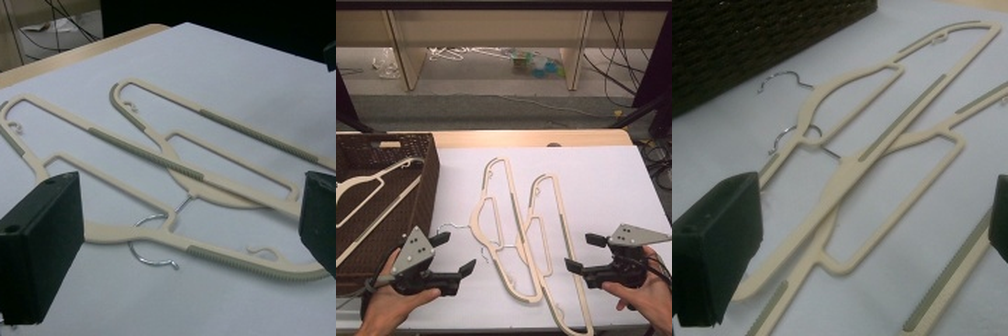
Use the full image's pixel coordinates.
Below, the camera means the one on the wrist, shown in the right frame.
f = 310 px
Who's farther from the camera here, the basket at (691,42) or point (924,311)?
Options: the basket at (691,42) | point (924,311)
the basket at (691,42)
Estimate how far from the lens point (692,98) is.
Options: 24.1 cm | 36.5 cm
36.5 cm
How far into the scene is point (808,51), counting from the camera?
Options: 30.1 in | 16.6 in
16.6 in
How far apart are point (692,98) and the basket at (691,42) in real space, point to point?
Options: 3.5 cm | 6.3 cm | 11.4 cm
6.3 cm
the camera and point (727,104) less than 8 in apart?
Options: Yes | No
No
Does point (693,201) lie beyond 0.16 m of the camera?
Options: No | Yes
Yes
